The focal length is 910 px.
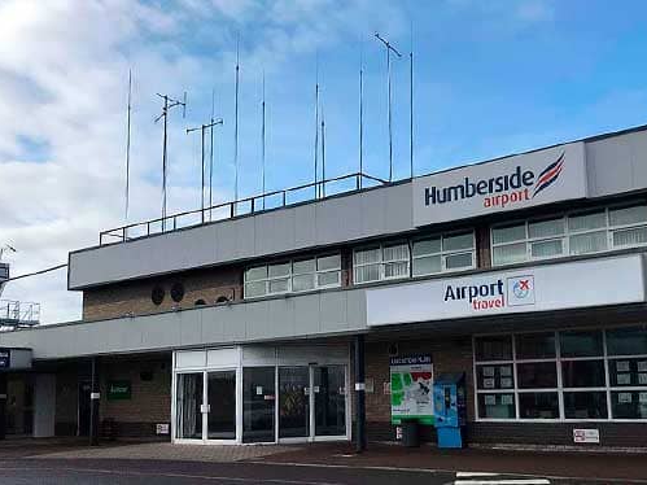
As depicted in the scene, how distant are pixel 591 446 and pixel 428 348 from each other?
198 inches

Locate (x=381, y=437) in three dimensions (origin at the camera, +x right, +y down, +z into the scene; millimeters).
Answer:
(1538, 5138, 23967)

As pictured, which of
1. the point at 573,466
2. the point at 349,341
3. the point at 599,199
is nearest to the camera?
the point at 573,466

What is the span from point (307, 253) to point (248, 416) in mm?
4799

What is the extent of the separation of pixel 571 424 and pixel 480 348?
118 inches

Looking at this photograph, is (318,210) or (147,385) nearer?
(318,210)

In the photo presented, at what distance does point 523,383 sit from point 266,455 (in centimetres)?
628

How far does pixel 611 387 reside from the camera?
19.7 meters

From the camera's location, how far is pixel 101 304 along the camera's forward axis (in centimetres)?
3207

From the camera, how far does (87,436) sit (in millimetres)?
32640

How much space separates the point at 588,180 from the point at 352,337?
23.0 feet

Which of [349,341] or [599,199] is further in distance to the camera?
[349,341]

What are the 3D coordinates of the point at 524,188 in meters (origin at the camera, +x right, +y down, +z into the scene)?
(4.57, -1.22, 20.53)

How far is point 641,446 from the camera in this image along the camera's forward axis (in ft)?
62.6

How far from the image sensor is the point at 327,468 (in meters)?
18.2

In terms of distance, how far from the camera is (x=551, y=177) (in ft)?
65.7

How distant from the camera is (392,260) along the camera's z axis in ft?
78.2

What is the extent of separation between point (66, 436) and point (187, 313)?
1028cm

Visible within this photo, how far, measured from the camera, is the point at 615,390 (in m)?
19.7

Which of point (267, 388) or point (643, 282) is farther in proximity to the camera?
point (267, 388)

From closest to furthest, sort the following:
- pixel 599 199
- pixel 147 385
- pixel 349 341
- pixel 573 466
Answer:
pixel 573 466
pixel 599 199
pixel 349 341
pixel 147 385

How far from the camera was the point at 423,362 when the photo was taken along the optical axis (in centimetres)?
2322

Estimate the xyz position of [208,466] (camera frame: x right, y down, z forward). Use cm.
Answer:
(-246, 479, 1971)
